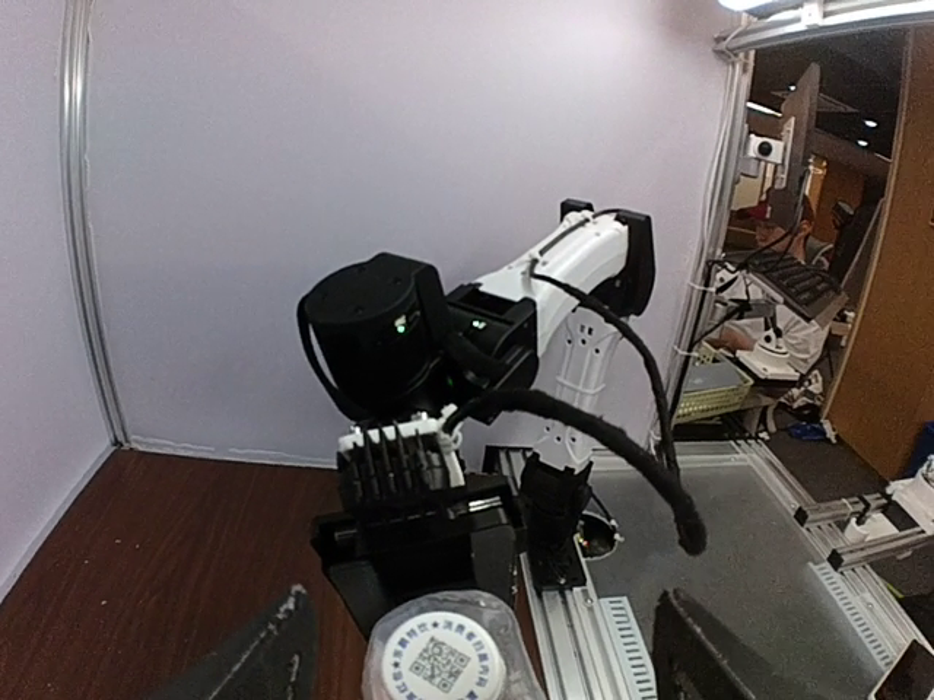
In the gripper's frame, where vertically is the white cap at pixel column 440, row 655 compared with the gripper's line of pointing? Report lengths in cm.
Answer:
It's 1.5 cm down.
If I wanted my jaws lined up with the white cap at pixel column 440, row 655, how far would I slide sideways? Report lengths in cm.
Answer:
Estimate: 1.0 cm left.
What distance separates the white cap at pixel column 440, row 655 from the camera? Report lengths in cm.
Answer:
Approximately 9.9 cm.
